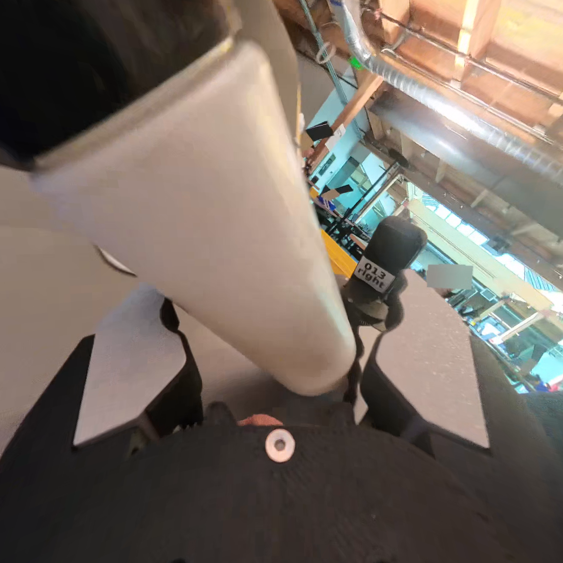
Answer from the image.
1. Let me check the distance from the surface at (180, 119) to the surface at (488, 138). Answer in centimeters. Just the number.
442.7
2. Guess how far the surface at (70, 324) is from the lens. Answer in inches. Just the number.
7.3
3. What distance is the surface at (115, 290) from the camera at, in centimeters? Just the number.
23.3
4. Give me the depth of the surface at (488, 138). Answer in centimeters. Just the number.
305.6
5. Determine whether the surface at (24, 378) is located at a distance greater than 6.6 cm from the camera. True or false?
True
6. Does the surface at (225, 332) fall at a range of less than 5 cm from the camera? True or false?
False
